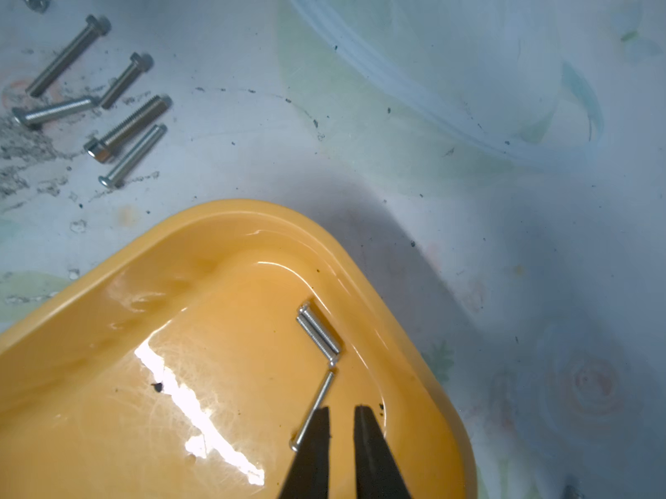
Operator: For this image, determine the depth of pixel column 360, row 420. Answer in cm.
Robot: Somewhere near 8.4 centimeters.
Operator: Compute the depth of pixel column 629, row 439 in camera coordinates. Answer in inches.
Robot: The depth is 7.2 inches.
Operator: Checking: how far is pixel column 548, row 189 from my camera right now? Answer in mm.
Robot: Its depth is about 196 millimeters.
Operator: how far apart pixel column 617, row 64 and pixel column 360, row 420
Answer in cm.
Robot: approx 30.0 centimeters
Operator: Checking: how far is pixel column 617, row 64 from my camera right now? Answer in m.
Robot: The depth is 0.212 meters.
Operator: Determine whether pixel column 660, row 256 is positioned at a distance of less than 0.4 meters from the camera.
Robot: Yes
